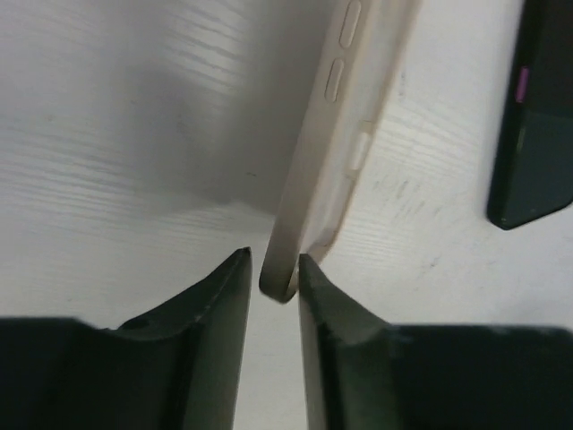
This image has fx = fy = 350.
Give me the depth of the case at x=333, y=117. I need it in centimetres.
about 11.6 cm
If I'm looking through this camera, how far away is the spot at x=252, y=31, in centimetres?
about 14.1 cm
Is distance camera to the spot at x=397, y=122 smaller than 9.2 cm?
nope
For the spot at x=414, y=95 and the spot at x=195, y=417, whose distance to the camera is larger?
the spot at x=414, y=95
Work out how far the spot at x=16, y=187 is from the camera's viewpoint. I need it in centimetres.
about 13.7 cm
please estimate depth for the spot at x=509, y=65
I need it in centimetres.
about 19.2 cm
